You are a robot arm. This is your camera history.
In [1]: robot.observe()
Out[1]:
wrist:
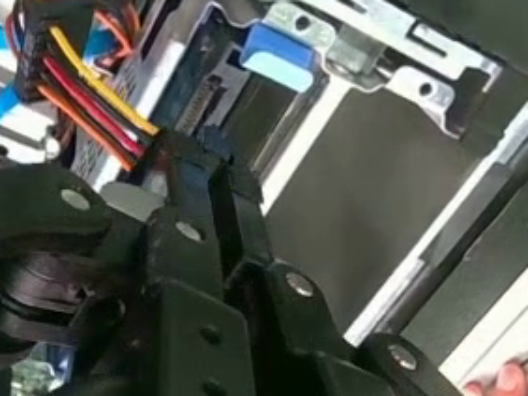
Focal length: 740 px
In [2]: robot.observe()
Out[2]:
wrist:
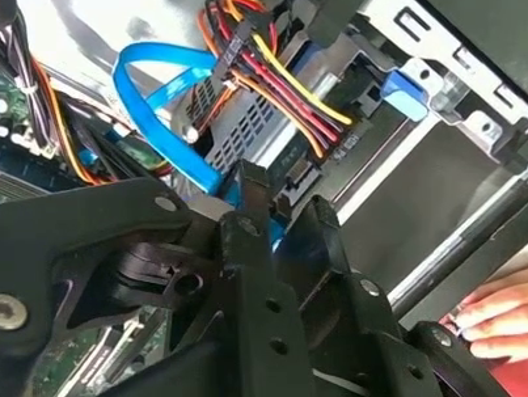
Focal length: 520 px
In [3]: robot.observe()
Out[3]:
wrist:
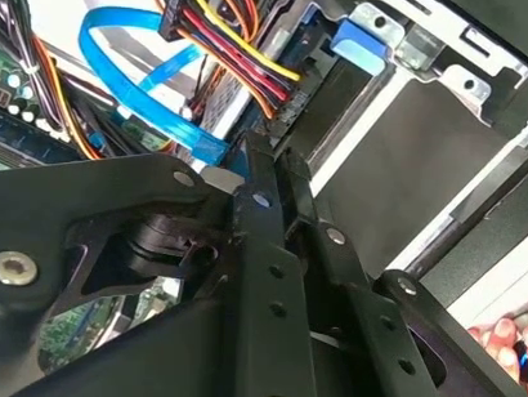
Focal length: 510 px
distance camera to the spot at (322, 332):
11.0 cm.
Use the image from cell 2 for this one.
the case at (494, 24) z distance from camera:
15.8 cm.
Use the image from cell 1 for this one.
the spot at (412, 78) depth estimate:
18.6 cm.
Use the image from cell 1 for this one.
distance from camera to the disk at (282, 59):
17.1 cm.
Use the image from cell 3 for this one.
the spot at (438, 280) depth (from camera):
18.5 cm.
